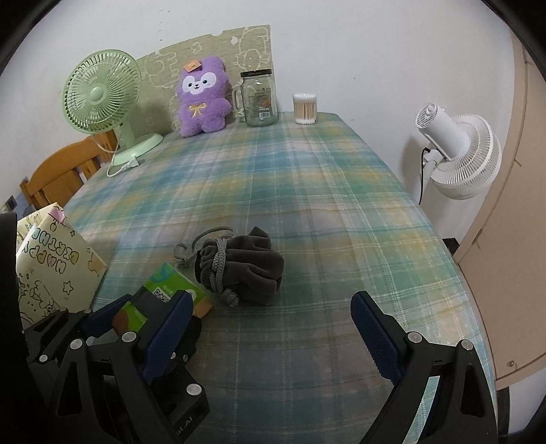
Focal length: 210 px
Say how much deeper the point at 160,131 sits than the point at 426,254. Round it.
39 centimetres.

Say how much deeper the point at 346,93 sits than the point at 232,271. Round it.
34 centimetres.

Say how much deeper the point at 233,70 sits than the point at 186,216. Round it.
20 centimetres.

